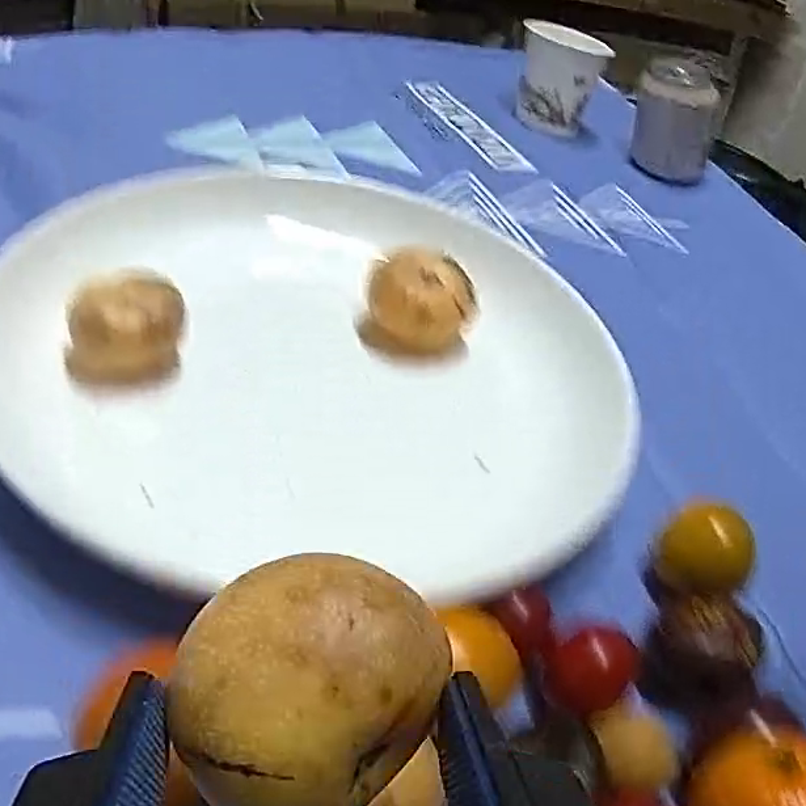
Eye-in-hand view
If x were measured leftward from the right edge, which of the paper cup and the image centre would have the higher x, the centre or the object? the centre
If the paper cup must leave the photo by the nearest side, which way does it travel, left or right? right
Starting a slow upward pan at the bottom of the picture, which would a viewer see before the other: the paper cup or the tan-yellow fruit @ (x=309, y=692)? the tan-yellow fruit
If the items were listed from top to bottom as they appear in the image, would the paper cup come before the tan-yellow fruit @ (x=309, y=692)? yes
